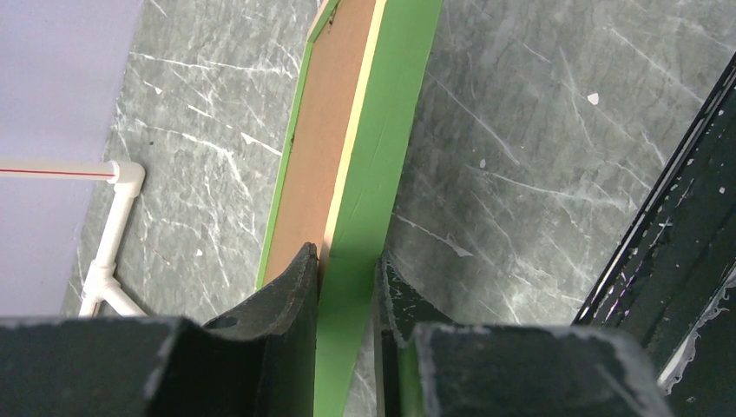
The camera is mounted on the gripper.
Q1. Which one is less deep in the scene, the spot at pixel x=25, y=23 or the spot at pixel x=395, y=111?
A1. spot at pixel x=395, y=111

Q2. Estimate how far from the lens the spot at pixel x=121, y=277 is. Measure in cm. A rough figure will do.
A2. 60

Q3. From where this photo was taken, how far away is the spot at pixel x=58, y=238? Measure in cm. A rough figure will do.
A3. 63

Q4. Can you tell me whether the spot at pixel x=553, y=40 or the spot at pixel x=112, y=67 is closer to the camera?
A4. spot at pixel x=553, y=40

